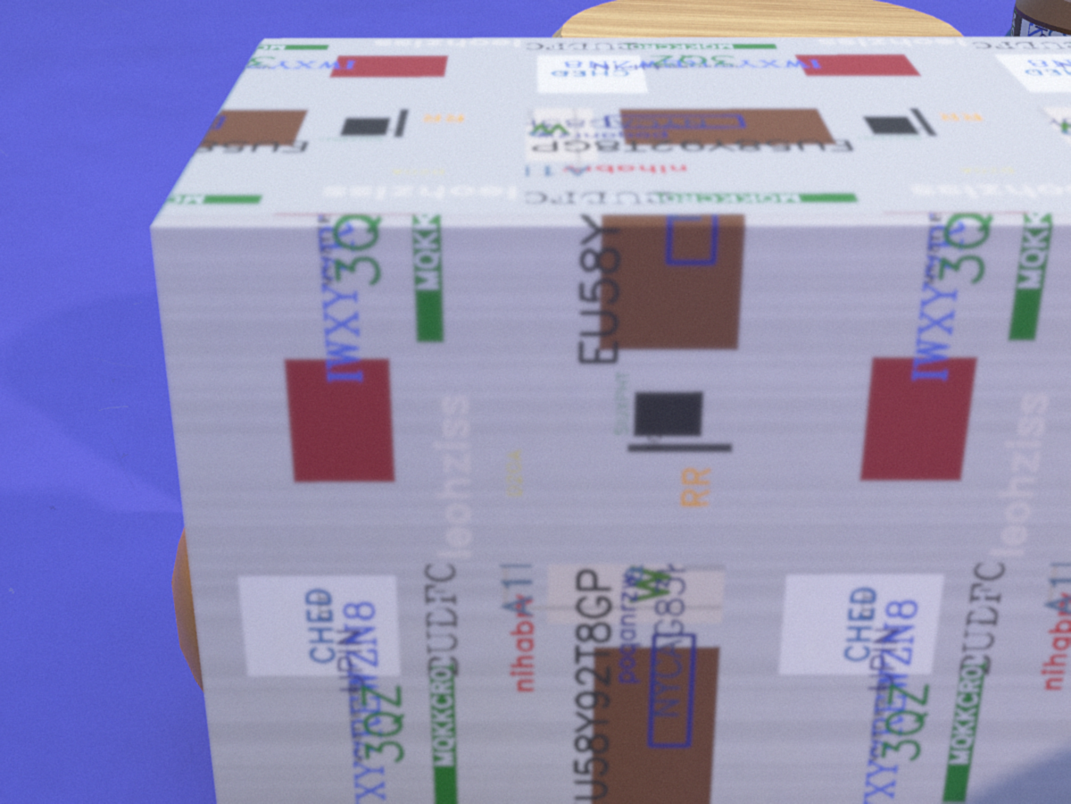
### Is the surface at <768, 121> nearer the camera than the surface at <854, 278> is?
No

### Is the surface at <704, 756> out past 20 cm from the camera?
No

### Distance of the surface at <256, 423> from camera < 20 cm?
Yes

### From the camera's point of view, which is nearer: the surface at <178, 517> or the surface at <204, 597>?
The surface at <204, 597>

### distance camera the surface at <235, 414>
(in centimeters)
14.7 cm

